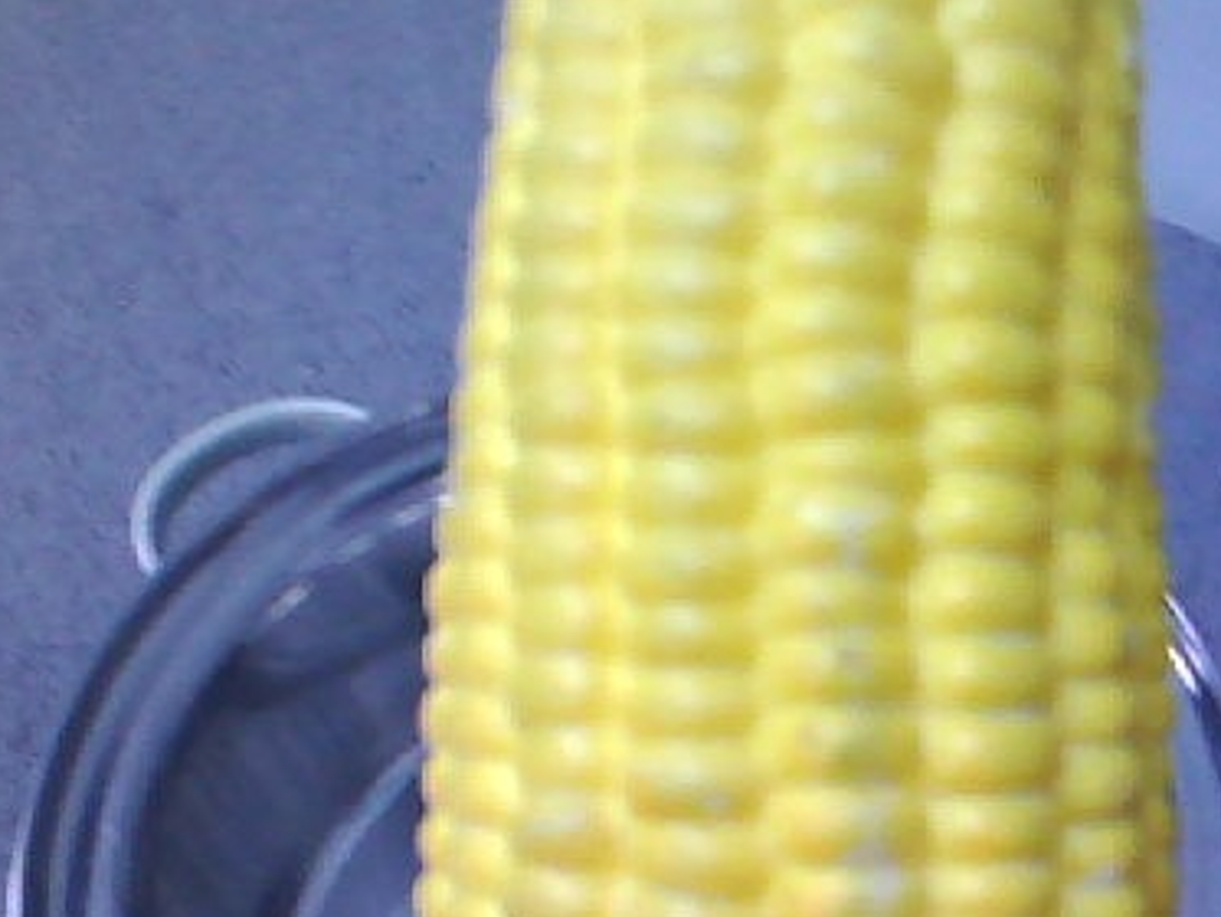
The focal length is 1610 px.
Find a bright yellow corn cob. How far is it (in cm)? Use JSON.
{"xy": [793, 885], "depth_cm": 8.0}
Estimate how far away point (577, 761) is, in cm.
8.3
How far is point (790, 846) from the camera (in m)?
0.080
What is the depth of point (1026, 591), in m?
0.084
